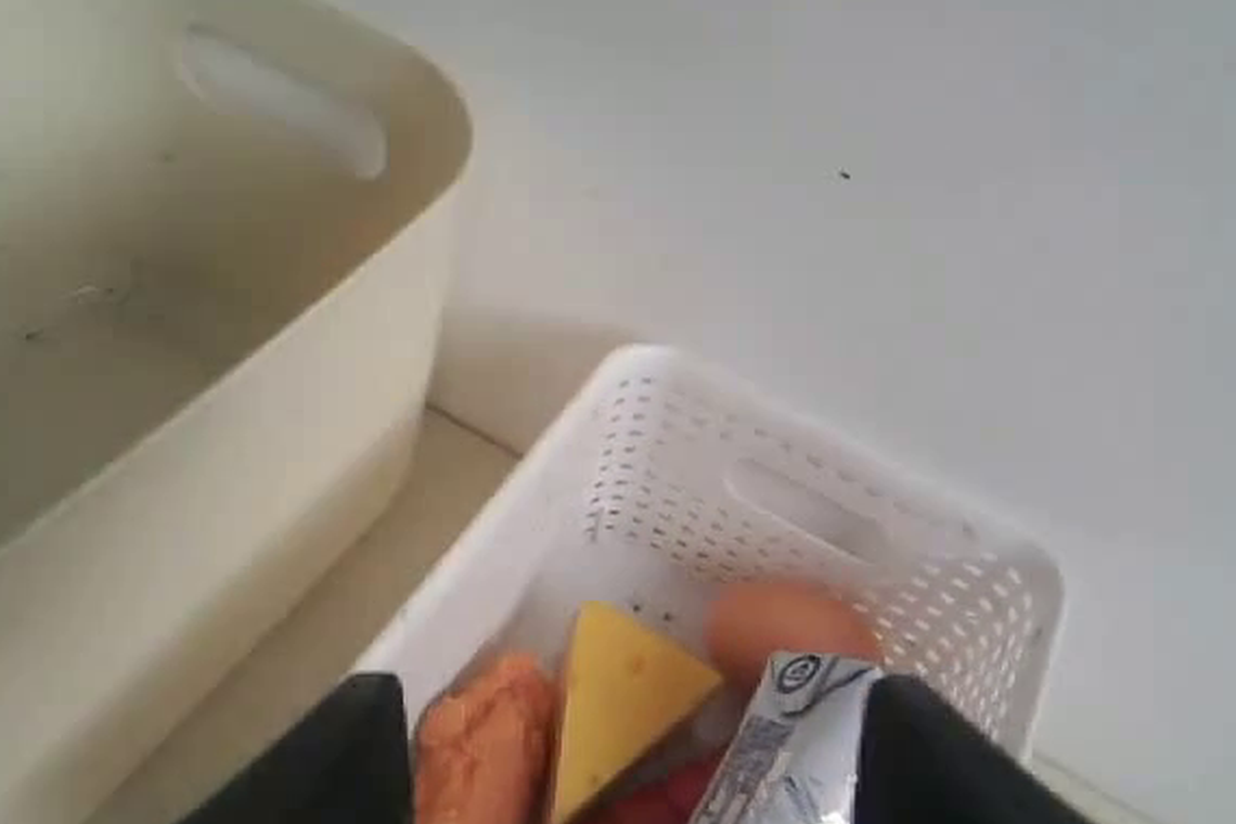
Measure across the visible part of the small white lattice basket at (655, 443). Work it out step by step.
True span ≈ 16.1 cm
Edge pixels: (472, 526), (1054, 566)
Apparent span = √((1054 − 472)² + (566 − 526)²) = 583 px
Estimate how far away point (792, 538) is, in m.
0.342
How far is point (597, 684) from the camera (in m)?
0.311
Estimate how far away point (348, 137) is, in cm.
32.3
